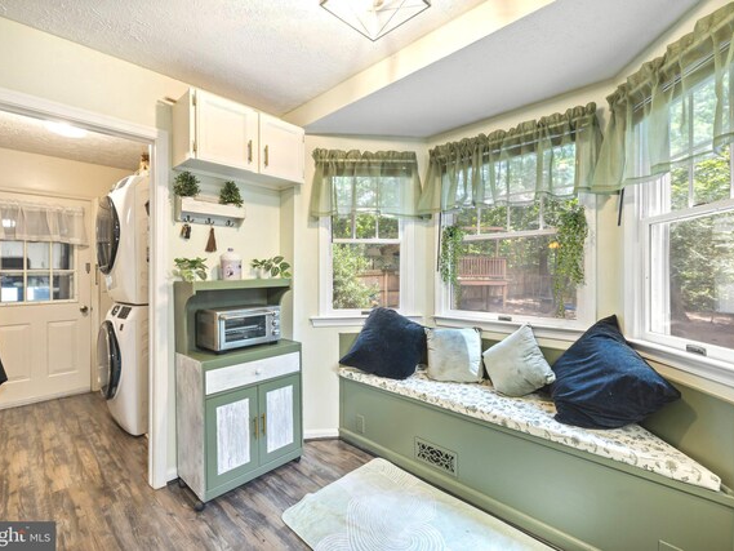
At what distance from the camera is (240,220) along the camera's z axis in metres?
2.52

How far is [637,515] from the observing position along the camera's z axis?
1386mm

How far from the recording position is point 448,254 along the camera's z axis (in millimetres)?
2624

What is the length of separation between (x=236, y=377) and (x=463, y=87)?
2187mm

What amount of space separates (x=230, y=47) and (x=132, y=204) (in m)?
1.57

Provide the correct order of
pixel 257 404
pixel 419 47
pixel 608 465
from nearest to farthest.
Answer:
1. pixel 608 465
2. pixel 419 47
3. pixel 257 404

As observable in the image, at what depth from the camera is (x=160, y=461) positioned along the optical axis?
84.3 inches

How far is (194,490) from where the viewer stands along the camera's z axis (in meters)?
2.02

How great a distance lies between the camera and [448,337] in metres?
2.36

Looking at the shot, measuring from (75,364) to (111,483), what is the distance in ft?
7.04

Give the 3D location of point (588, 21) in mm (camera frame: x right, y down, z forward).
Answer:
(973, -1111, 1450)

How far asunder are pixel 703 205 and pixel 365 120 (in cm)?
196

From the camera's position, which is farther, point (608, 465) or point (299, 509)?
point (299, 509)

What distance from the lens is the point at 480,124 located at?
95.8 inches

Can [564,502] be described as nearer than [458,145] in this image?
Yes

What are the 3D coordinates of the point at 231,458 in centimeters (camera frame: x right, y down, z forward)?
(-79, 108, 204)

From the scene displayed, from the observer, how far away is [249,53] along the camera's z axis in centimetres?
195

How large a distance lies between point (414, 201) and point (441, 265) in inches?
21.7

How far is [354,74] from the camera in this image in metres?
2.15

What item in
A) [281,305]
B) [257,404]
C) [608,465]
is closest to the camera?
[608,465]

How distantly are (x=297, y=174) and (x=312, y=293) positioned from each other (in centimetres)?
90

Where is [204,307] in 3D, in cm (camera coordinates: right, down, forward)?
(-109, 22, 233)
